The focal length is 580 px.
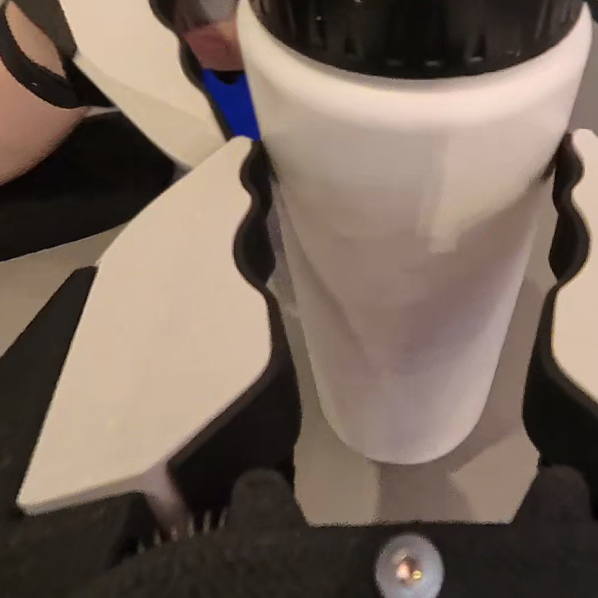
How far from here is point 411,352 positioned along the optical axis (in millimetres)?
157

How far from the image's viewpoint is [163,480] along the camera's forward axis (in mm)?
72

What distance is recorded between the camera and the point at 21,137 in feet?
1.279

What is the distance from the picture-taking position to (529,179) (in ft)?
0.360

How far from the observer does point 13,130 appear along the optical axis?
38.4 cm

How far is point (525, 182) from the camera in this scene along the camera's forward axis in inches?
4.33

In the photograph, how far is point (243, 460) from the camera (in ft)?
0.261

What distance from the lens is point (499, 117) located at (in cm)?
9.0

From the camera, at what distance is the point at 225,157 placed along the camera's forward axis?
0.118 m
